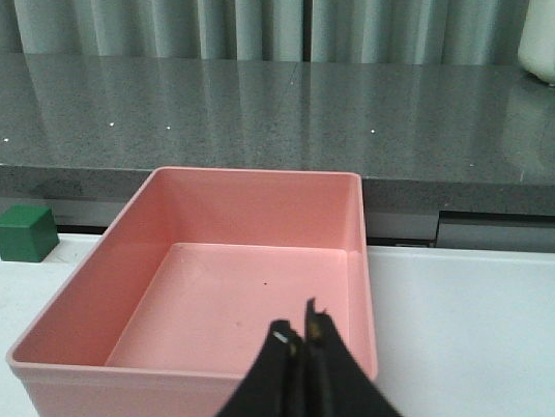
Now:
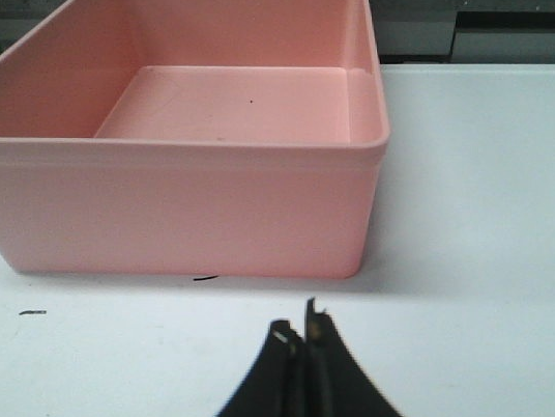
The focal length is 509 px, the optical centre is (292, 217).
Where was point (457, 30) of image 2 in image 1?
[440, 222]
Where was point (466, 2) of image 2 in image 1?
[446, 204]
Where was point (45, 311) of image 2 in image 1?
out of view
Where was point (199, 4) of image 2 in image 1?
[225, 199]
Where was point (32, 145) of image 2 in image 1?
[100, 373]
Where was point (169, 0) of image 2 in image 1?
[201, 195]
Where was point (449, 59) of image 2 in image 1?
[435, 243]
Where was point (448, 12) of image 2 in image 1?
[432, 210]
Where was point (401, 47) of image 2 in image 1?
[393, 232]
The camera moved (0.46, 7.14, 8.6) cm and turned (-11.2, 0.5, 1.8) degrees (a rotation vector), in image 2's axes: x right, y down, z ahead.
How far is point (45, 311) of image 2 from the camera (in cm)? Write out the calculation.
Same point in image 1: out of view, so can't triangulate
Depth ≈ 30.0 cm
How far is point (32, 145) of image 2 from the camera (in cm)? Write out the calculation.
Same point in image 1: (100, 373)
Lens distortion: small
Without the rotation = (100, 373) rotated by (11.2, -0.5, -1.8) degrees = (106, 275)
Shift in y = 275 - 145 = 130 px
Pixels from centre = 275 - 217 = 58 px
Depth = (focal length · move down - pixels from centre · move ahead) / shift = (509 · 7.14 - 58 · 8.6) / 130 = (3634.26 - 498.8) / 130 = 3135.46 / 130 = 24.1 cm
